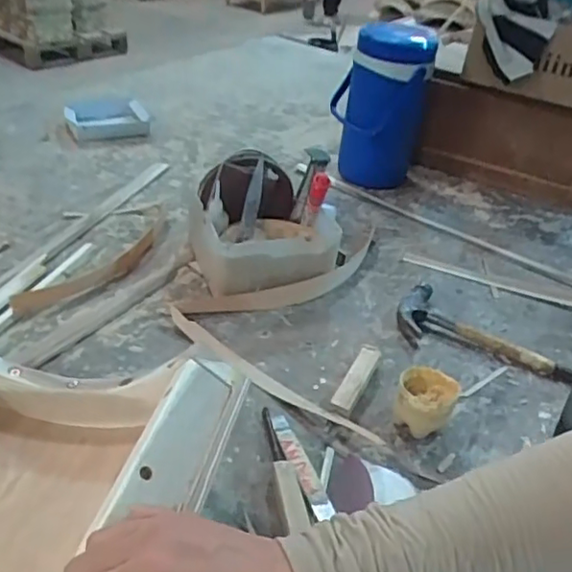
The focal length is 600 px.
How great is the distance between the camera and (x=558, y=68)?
0.891 metres

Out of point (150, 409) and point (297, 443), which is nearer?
point (150, 409)

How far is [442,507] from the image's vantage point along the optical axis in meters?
0.308

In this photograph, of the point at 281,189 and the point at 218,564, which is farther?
the point at 281,189

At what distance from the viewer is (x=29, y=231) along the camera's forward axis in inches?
30.95

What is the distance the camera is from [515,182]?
1.005m

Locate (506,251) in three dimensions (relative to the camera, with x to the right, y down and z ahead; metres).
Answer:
(0.319, -0.049, 0.871)

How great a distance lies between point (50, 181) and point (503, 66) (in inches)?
27.36

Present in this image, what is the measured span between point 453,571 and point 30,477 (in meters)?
0.342

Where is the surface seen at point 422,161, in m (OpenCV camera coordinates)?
(0.236, -0.215, 1.038)

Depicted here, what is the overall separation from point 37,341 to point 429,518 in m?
0.471

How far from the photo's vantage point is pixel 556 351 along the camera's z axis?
27.47 inches

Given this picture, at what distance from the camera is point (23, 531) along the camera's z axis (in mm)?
439

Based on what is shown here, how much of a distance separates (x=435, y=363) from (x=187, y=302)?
0.946 ft

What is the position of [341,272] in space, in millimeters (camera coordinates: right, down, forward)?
(69, -17, 748)

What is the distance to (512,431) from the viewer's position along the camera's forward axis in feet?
1.962

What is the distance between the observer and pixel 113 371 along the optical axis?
1.976 ft

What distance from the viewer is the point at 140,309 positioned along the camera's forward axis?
68.7 centimetres

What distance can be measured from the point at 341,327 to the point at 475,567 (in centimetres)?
40.7

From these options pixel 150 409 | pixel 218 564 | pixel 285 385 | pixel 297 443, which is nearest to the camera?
pixel 218 564

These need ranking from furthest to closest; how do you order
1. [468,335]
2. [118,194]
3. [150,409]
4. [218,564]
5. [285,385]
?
[118,194]
[468,335]
[285,385]
[150,409]
[218,564]

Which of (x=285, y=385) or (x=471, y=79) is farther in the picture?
(x=471, y=79)

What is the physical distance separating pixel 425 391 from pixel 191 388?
0.252 metres
